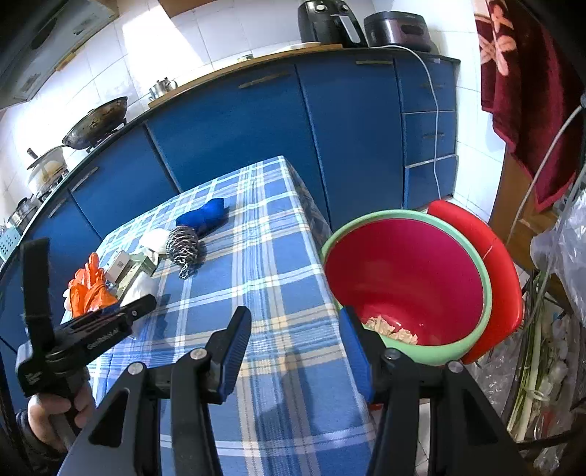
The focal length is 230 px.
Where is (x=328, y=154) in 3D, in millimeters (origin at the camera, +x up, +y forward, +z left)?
(338, 706, -118)

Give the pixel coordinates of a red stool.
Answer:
[502,278]

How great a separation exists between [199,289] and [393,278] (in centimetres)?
34.1

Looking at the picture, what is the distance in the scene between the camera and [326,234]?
616 millimetres

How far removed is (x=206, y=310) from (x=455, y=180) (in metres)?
1.30

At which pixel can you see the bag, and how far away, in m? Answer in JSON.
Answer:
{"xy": [141, 289], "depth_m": 0.220}

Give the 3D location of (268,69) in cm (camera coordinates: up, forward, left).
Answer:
(52.3, 47.2, 7.2)

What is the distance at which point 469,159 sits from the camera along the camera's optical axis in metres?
0.78

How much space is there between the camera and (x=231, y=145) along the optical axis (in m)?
0.59

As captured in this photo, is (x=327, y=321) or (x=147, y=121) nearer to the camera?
(x=327, y=321)

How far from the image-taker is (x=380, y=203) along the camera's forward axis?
3.001 feet

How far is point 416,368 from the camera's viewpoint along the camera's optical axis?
2.57 inches

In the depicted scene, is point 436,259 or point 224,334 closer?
point 224,334

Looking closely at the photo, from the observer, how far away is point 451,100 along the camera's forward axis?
25.41 inches

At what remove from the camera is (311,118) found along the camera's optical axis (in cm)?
61.0

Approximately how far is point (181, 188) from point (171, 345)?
57.8cm

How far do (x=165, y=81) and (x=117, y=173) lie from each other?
1.679 feet

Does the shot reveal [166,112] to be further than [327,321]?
Yes

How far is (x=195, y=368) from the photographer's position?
0.07 meters
